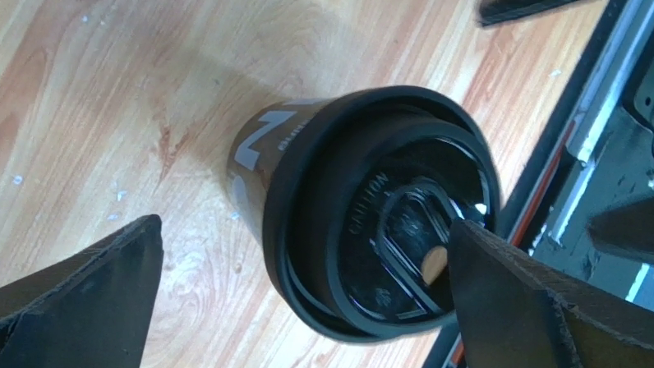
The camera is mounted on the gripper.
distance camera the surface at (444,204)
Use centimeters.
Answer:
16.7 cm.
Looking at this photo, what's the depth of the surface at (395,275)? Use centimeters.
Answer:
16.5 cm.
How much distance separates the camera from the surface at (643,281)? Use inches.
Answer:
16.6 in.
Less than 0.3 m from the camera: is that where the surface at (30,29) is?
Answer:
Yes.
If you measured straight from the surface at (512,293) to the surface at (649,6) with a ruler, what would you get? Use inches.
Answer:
13.6 in.
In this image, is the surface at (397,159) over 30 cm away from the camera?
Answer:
No.
